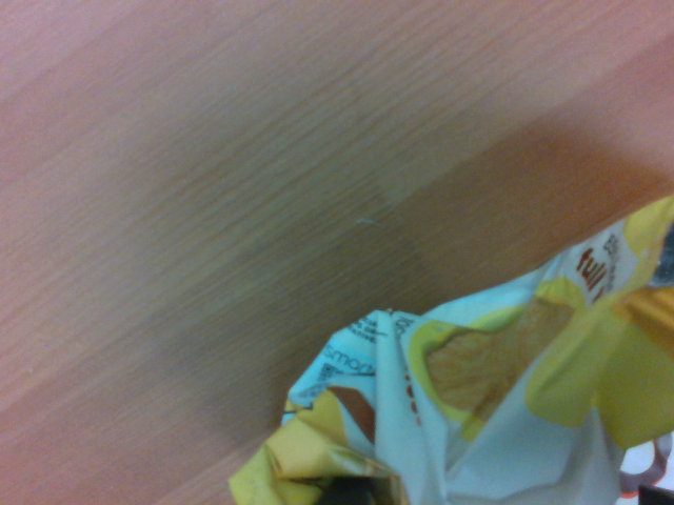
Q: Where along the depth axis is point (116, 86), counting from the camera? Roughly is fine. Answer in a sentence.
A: The depth is 5 inches.
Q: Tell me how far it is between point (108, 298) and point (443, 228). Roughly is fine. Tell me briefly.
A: Roughly 3 inches in a straight line.
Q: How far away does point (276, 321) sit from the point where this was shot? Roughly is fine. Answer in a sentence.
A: It's 5 inches away.
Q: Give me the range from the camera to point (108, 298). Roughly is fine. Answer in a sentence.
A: I'd estimate 5 inches.
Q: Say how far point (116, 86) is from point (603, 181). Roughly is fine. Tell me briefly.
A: roughly 4 inches
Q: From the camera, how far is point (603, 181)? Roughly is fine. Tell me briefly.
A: Around 5 inches.
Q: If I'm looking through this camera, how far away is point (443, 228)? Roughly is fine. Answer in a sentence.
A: Its depth is about 5 inches.
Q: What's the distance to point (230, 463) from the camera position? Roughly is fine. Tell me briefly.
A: Looks like 6 inches.
